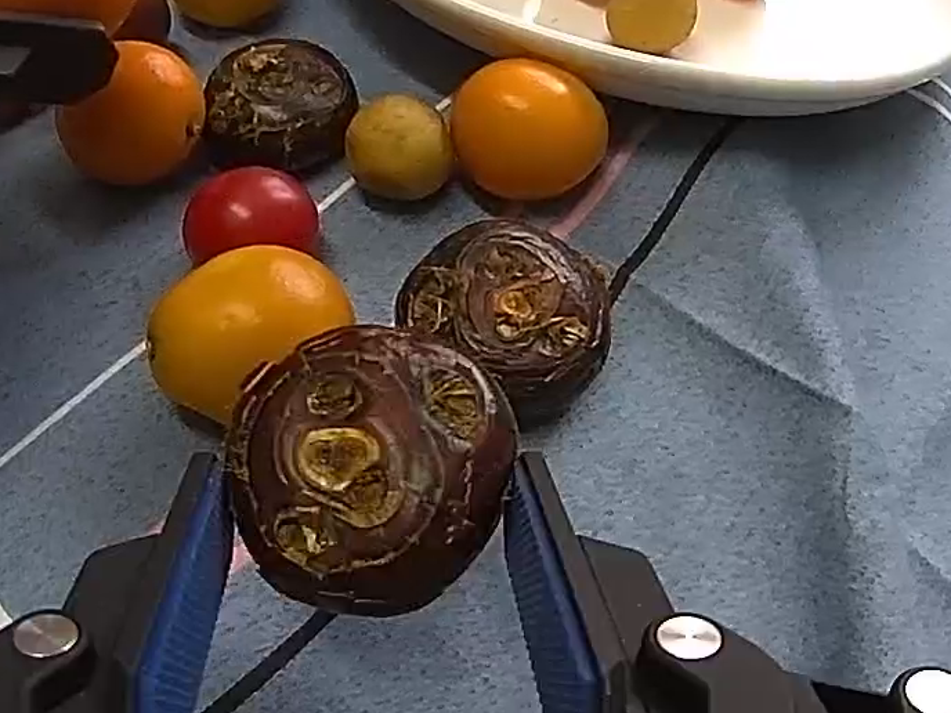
<question>relative to the red tomato at column 238, row 209, is the dark brown wrinkled fruit at column 376, row 445 down or up in the photo
A. up
B. down</question>
<answer>B. down</answer>
<question>to bring the red tomato at column 238, row 209 to the dark brown wrinkled fruit at column 376, row 445, closer to camera or farther from camera?
A. closer
B. farther</question>
<answer>A. closer</answer>
<question>Is the width of the dark brown wrinkled fruit at column 376, row 445 too great for fingers that open to 3in?
A. Yes
B. No</question>
<answer>B. No</answer>
<question>left or right: which way must the red tomato at column 238, row 209 shift to be centred horizontally in the frame?
A. left
B. right</question>
<answer>B. right</answer>
